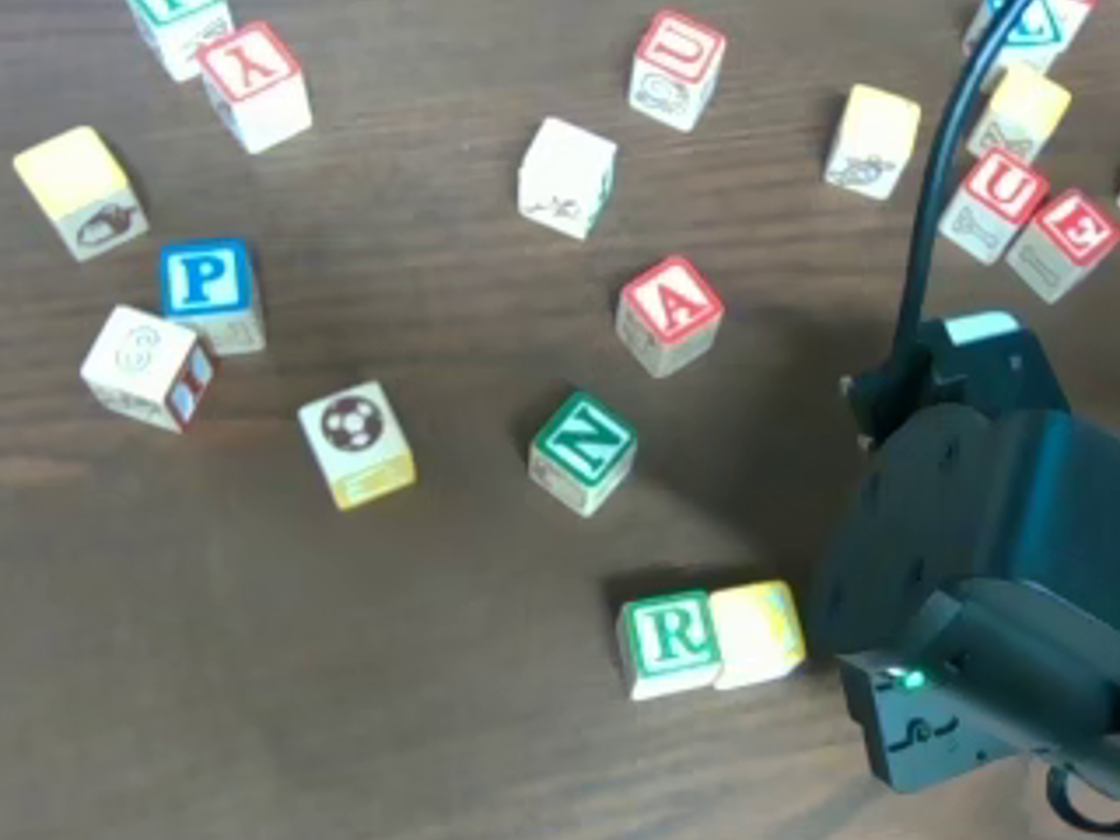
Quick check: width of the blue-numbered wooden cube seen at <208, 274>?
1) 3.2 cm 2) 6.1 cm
1)
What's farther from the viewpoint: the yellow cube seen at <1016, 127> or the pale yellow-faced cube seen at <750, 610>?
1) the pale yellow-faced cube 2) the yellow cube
2)
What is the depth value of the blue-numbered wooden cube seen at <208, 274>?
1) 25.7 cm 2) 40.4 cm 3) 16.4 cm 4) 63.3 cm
2)
